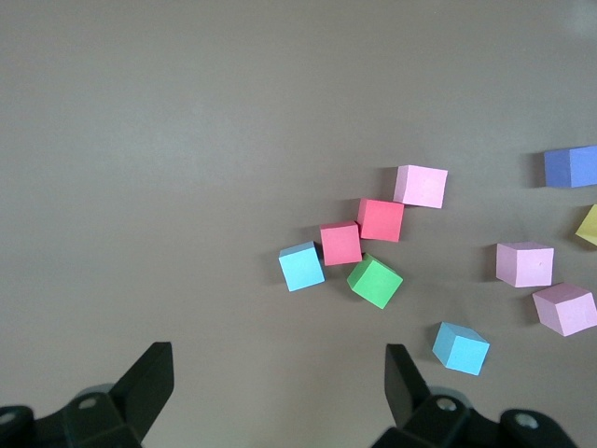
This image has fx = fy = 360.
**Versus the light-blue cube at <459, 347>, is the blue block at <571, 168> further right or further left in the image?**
right

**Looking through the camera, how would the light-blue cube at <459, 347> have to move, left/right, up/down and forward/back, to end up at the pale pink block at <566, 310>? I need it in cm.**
right 17.7, up 6.3, back 0.5

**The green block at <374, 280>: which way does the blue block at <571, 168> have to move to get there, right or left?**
left

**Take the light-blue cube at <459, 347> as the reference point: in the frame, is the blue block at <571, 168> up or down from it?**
up

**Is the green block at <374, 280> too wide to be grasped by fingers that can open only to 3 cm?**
Yes.

